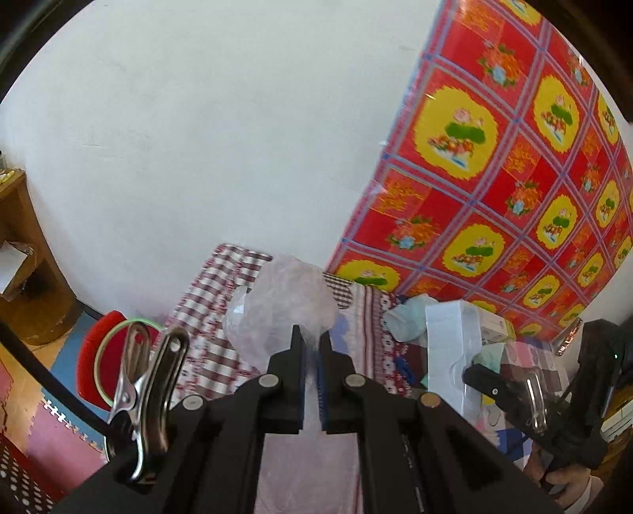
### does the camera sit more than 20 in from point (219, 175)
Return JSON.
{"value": false}

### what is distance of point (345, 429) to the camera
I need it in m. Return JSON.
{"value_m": 0.07}

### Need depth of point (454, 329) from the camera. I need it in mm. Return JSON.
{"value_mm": 179}

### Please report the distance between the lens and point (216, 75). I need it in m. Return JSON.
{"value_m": 0.22}

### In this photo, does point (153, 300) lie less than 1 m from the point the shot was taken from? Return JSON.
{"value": true}

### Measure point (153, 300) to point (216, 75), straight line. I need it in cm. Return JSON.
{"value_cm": 60}

